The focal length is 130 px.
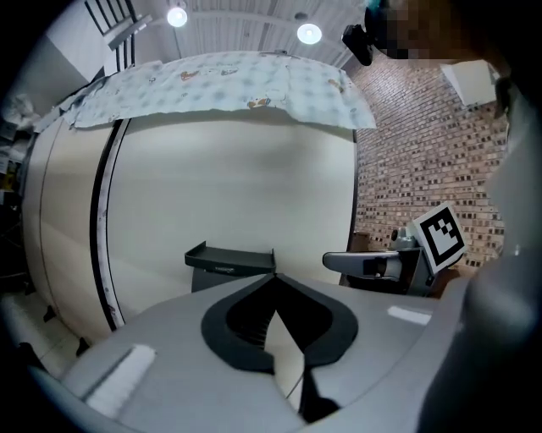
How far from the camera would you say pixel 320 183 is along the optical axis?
12.97 inches

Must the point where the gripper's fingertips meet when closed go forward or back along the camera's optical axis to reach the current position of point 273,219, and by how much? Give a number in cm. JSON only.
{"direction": "forward", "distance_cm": 21.0}

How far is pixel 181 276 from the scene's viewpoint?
1.003 feet

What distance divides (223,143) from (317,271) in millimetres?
443

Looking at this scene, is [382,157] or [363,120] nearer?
[363,120]

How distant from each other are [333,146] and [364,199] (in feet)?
6.998

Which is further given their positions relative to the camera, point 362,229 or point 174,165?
point 362,229

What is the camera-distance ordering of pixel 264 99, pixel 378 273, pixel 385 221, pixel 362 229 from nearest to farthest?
pixel 378 273
pixel 264 99
pixel 385 221
pixel 362 229

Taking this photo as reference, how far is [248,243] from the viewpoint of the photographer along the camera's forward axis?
1.034ft

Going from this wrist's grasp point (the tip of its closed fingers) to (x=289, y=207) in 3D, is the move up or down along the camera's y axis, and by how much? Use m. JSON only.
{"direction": "up", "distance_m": 0.071}

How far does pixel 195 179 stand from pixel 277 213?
23.9 centimetres

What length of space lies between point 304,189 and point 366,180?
2288mm

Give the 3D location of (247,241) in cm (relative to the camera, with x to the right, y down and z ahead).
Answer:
(-6.1, 6.9, 31.5)

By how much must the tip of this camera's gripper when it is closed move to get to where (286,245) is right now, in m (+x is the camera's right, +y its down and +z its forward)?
(0.030, 0.028, 0.212)

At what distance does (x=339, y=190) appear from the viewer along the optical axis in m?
0.333

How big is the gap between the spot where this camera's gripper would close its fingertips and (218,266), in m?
0.148

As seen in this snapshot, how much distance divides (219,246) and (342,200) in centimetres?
35.7

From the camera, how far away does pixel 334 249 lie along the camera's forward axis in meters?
0.331

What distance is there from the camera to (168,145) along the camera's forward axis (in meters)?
0.303

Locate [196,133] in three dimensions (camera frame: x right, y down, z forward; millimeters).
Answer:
(-224, -241, 308)

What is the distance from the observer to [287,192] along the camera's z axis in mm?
323

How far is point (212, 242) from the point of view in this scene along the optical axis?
12.19 inches

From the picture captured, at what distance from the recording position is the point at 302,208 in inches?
12.81

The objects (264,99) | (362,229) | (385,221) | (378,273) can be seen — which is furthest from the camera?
(362,229)

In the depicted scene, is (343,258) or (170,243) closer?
(343,258)

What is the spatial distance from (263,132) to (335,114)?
0.758ft

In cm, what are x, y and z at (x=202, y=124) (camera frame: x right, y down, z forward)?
(-20.6, -26.9, 30.9)
